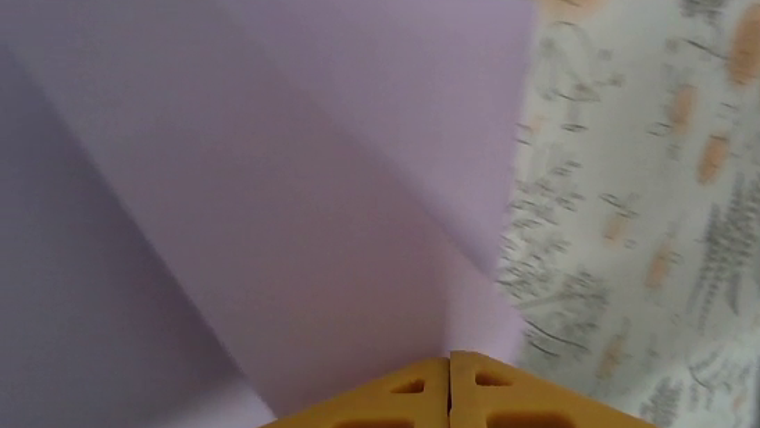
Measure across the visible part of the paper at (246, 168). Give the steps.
Physical size ≈ 3.1 cm
Opposite edges: (157, 251), (317, 104)
Size in pixels = sqrt((317 - 157)^2 + (251 - 104)^2) = 217 px
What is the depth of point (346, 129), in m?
0.088
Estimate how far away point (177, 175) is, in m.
0.073
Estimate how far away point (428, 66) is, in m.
0.095
